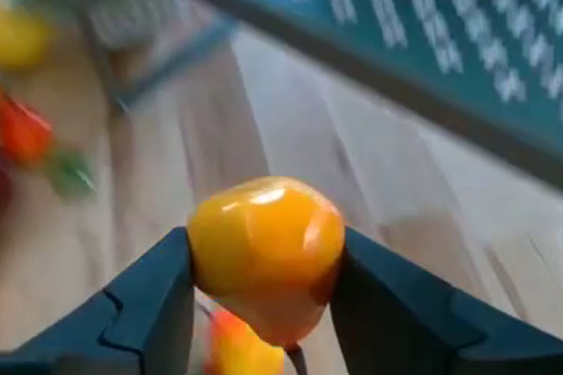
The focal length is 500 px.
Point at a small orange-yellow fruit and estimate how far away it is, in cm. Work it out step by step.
Position in the image: (266, 246)
Endpoints: (207, 199), (329, 296)
Span in pixels = √((329 - 207)² + (296 - 199)²) = 156 px
Real span ≈ 2.9 cm
Distance from the camera = focal length · real span / span in pixels = 500 · 2.9 / 156 = 9.3 cm
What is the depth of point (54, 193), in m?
0.275
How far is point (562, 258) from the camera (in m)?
0.229
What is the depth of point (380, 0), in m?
0.143
